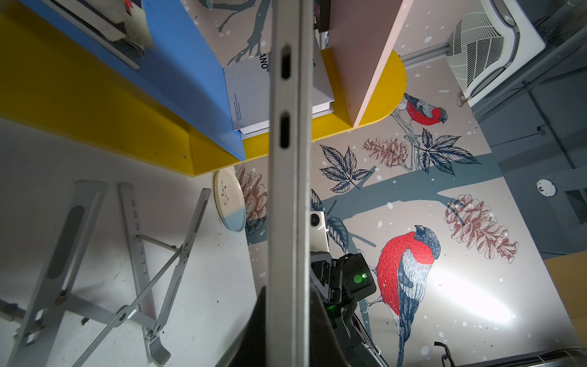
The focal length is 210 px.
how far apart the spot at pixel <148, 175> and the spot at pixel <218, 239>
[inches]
10.0
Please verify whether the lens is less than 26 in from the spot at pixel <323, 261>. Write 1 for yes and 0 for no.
1
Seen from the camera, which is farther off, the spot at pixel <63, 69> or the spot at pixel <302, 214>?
spot at pixel <63, 69>
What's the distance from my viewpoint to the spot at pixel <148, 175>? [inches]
14.4
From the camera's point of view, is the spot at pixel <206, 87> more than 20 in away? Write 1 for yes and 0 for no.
0
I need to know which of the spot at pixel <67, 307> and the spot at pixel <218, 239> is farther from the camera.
spot at pixel <218, 239>
